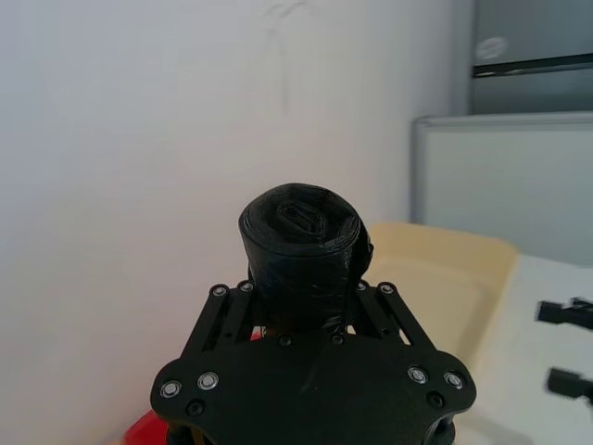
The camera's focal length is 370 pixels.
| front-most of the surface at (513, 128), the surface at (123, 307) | the surface at (123, 307) |
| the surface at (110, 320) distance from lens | 36 centimetres |
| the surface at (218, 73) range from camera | 39 centimetres |
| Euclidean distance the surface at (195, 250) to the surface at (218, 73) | 20 centimetres |
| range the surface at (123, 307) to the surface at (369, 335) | 30 centimetres |
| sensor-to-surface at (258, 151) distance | 47 centimetres |
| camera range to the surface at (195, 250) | 43 centimetres |
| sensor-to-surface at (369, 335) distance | 15 centimetres |
